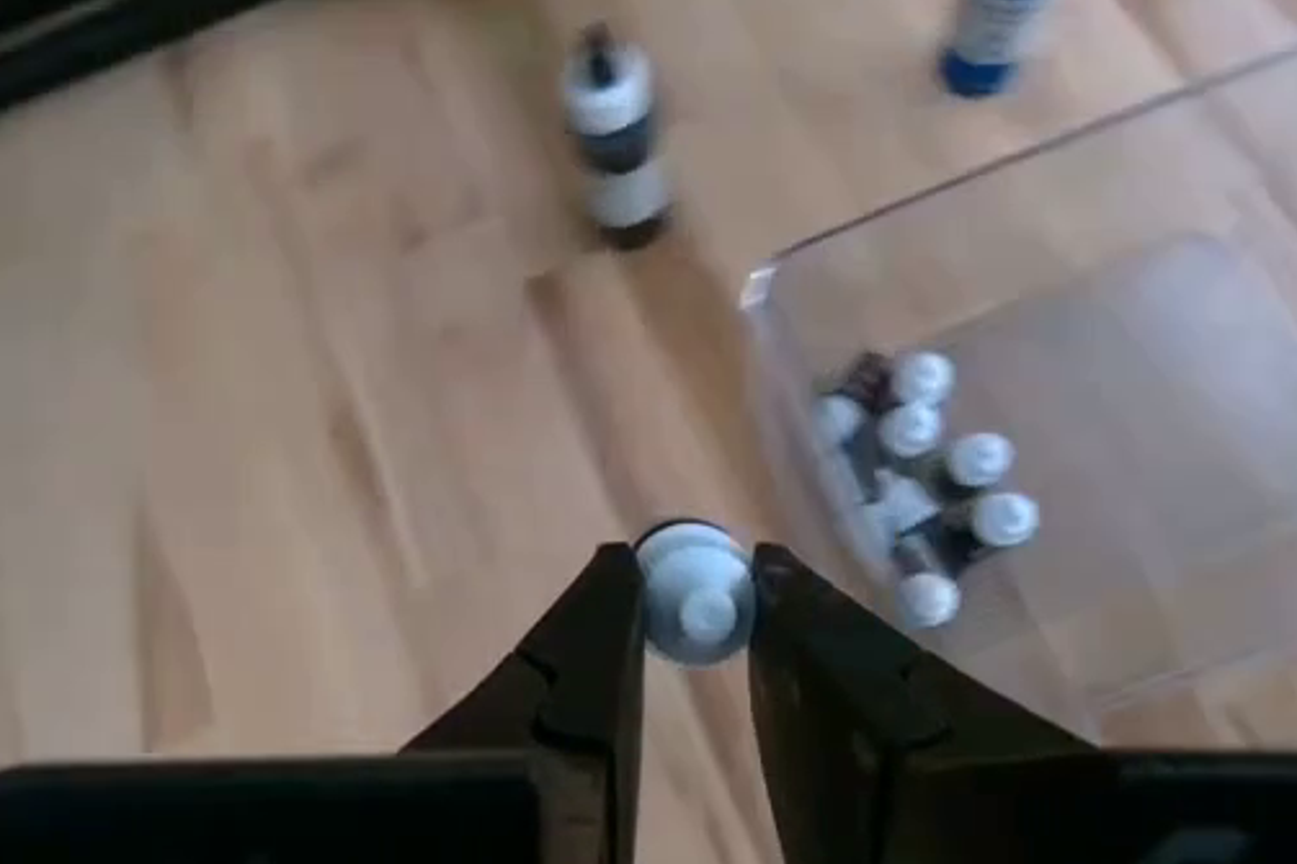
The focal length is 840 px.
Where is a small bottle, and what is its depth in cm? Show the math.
Position in the image: (981, 76)
Endpoints: (959, 13), (1033, 41)
Apparent size = sqrt((1033 - 959)**2 + (41 - 13)**2) = 79 px
True size ~ 3.5 cm
Distance from the camera = focal length * true size / apparent size = 840 * 3.5 / 79 = 37.2 cm
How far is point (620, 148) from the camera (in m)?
0.308
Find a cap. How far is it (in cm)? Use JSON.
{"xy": [1004, 511], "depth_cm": 29.1}
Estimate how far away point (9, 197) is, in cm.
42.7
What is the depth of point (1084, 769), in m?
0.038
